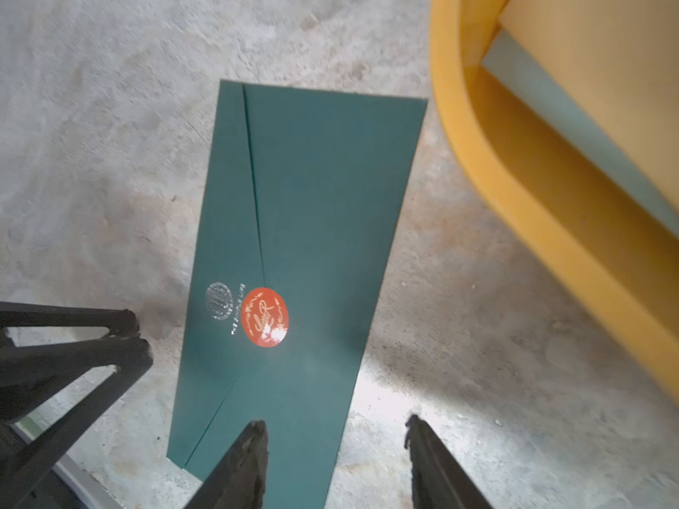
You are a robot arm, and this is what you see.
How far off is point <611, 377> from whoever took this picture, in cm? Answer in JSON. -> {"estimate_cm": 10.7}
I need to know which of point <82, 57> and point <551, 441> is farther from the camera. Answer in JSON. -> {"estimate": "point <82, 57>"}
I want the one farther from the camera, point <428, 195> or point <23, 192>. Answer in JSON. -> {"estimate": "point <23, 192>"}
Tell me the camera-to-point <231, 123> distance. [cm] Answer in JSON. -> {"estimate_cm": 16.1}
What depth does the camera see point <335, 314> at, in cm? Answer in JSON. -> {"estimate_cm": 14.3}
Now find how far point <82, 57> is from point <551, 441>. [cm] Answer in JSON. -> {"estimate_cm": 34.0}
